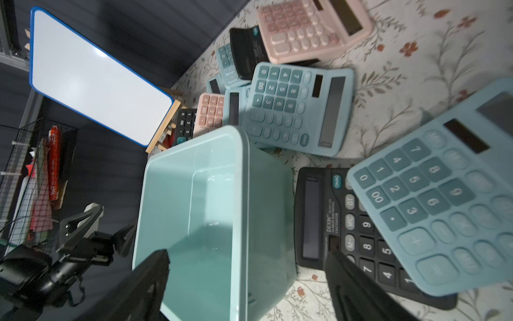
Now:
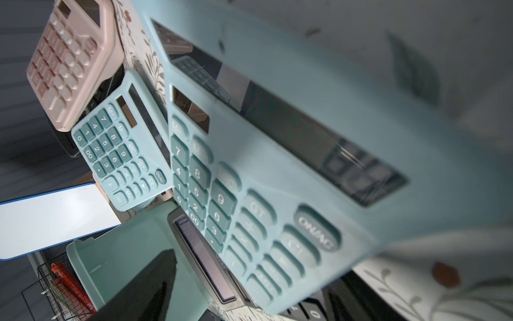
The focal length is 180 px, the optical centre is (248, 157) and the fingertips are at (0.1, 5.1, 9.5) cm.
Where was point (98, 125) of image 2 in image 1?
[287, 76]
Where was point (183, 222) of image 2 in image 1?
[312, 181]
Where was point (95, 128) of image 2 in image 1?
[283, 76]
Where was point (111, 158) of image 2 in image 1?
[275, 101]
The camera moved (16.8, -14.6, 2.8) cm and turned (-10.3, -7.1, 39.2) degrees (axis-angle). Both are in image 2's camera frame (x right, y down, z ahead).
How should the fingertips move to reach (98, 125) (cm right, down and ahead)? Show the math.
Match in image 1: (287, 76)
Lens distortion: small
With the camera's turn undone = (287, 76) rotated by (10.3, 7.1, -39.2) degrees = (235, 18)
Disparity in x = 235 - 98 = 137 px
Pixels from centre = 235 - 248 = -13 px
Depth = (focal length * move right - pixels from centre * move ahead) / disparity = (180 * 16.8 - (-13) * 2.8) / 137 = (3024 - (-36.4)) / 137 = 3060.4 / 137 = 22.3 cm
Right of the camera ≈ -18.6 cm
Down from the camera ≈ -3.6 cm
From the fingertips = (right, down, depth) - fingertips = (-18.6, -3.6, 22.3) - (0.1, 5.1, 9.5) = (-18.7, -8.7, 12.8) cm
Would the fingertips close on that exact spot? no
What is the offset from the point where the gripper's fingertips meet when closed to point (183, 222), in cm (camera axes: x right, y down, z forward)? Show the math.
Match in image 1: (312, 181)
Lens distortion: small
With the camera's turn undone = (312, 181) rotated by (10.3, 7.1, -39.2) degrees = (328, 95)
Disparity in x = 328 - 183 = 145 px
Pixels from centre = 328 - 248 = 80 px
Depth = (focal length * move right - pixels from centre * move ahead) / disparity = (180 * 16.8 - 80 * 2.8) / 145 = (3024 - 224) / 145 = 2800 / 145 = 19.3 cm
Right of the camera ≈ -6.9 cm
Down from the camera ≈ 6.5 cm
From the fingertips = (right, down, depth) - fingertips = (-6.9, 6.5, 19.3) - (0.1, 5.1, 9.5) = (-7.0, 1.4, 9.8) cm
Would the fingertips close on that exact spot? no
